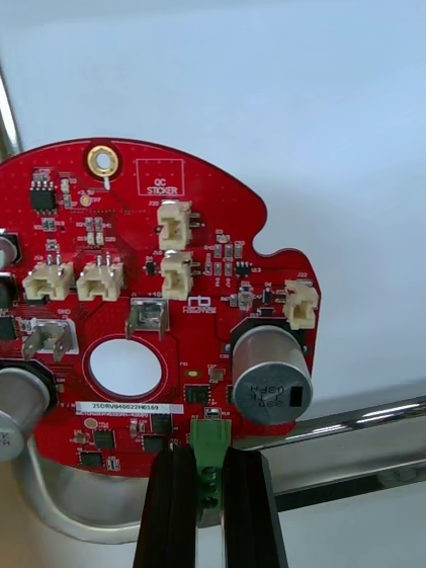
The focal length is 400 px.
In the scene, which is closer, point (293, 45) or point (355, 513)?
point (293, 45)

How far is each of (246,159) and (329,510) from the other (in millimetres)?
200

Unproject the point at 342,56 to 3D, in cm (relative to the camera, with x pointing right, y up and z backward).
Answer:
(5.1, 9.1, -15.5)

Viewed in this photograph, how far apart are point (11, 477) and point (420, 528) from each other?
23.6cm

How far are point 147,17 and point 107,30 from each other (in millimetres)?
15

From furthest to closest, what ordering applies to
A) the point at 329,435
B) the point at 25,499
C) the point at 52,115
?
the point at 329,435 > the point at 25,499 > the point at 52,115

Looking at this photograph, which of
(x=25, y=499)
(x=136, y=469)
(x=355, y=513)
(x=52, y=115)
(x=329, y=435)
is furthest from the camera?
(x=355, y=513)

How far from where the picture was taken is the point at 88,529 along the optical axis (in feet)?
0.562

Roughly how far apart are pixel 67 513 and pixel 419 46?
9.60 inches

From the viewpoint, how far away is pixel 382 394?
0.206 meters

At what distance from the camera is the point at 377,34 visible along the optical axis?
15.4 centimetres

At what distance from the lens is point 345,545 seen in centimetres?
24.0

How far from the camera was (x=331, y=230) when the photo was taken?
0.175 m

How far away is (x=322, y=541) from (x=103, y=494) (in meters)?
0.139

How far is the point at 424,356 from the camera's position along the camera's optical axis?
0.202m

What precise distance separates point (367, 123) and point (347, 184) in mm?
26

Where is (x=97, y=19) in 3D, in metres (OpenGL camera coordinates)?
(-0.042, 0.096, -0.140)

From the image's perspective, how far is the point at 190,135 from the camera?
156mm

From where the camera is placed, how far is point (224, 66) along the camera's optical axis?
5.92 inches

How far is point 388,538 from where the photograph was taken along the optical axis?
242 mm

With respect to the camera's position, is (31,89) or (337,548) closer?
(31,89)

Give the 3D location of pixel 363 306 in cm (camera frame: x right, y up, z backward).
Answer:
(7.2, -1.1, -18.9)

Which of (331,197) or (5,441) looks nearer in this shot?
(5,441)
